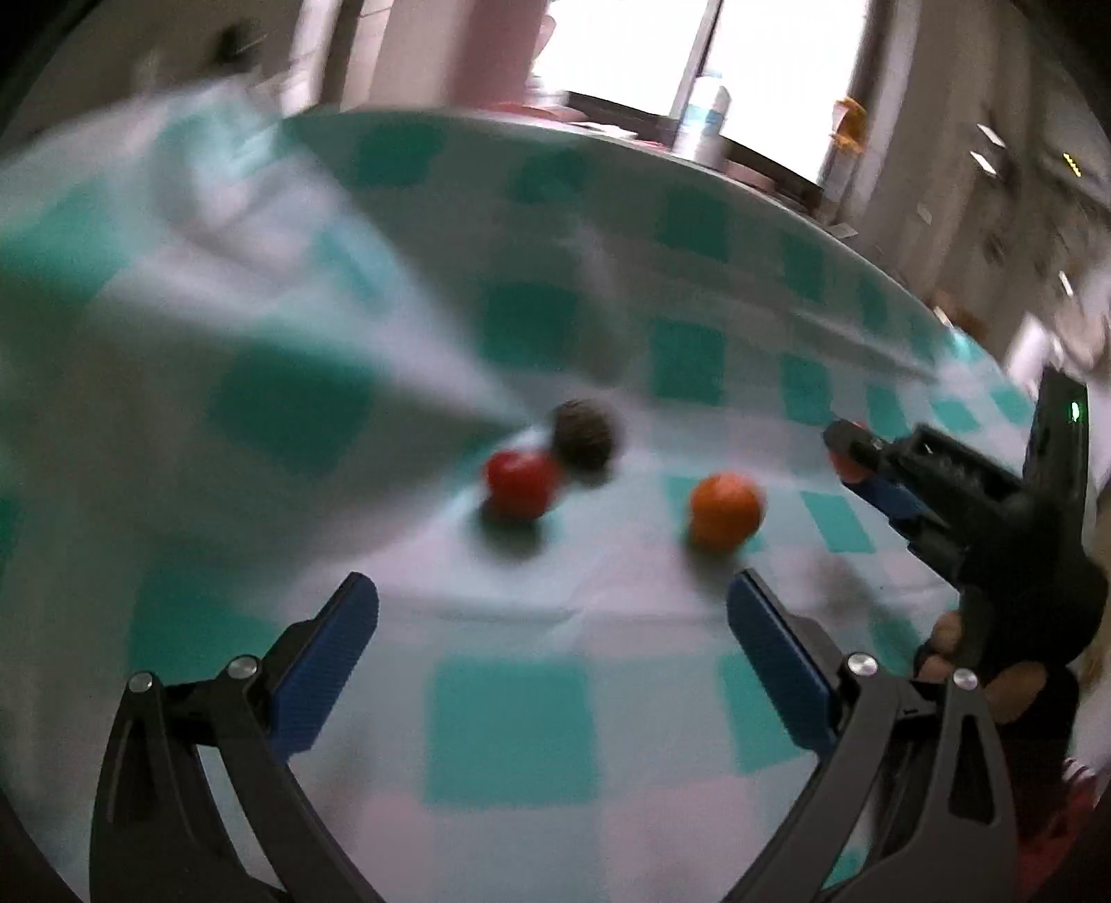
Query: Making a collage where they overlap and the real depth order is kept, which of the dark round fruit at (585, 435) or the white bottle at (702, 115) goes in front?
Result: The dark round fruit
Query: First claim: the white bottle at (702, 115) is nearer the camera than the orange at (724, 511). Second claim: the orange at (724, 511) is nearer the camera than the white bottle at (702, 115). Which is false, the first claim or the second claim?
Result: The first claim
